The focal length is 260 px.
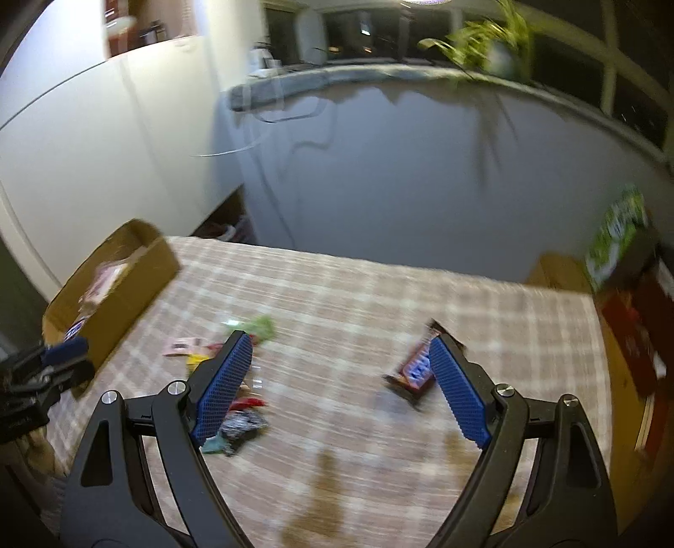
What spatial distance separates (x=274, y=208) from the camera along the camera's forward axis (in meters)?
0.839

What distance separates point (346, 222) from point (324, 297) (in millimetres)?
536

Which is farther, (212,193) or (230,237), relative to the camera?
(230,237)

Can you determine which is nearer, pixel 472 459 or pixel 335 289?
pixel 472 459

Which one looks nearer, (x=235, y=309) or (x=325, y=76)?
(x=235, y=309)

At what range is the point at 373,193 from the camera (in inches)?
26.89

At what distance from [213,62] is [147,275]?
2.094 ft

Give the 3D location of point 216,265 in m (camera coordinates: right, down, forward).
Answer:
(-0.167, -0.001, 0.328)

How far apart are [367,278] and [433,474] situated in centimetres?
21.0

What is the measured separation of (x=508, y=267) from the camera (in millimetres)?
684

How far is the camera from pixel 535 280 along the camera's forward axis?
62.9 cm

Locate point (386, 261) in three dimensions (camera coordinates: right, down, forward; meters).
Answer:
(0.156, -0.018, 0.838)

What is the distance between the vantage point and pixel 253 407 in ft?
0.630

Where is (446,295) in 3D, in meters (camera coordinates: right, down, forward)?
(0.114, 0.030, 0.258)

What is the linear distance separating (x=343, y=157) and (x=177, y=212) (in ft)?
1.497

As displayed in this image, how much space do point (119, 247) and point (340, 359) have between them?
1.428 feet

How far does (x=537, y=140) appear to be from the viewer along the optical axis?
41.4 cm

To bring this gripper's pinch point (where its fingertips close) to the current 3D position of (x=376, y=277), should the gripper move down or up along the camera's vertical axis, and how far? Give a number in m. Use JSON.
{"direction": "up", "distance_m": 0.025}

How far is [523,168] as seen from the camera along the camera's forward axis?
47.7 centimetres

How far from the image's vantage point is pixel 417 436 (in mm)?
166

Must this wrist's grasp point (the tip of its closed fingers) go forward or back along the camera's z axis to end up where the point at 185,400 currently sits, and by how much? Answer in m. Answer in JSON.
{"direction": "back", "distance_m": 0.065}

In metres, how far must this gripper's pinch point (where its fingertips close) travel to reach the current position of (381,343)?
0.113

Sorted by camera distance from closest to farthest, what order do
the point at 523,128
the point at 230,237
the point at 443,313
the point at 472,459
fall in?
the point at 472,459, the point at 443,313, the point at 523,128, the point at 230,237

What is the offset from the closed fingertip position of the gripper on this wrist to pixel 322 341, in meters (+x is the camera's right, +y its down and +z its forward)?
(-0.016, 0.034, 0.109)

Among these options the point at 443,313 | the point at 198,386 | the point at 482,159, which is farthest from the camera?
the point at 482,159

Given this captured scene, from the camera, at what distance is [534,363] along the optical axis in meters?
0.185

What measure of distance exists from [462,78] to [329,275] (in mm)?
483
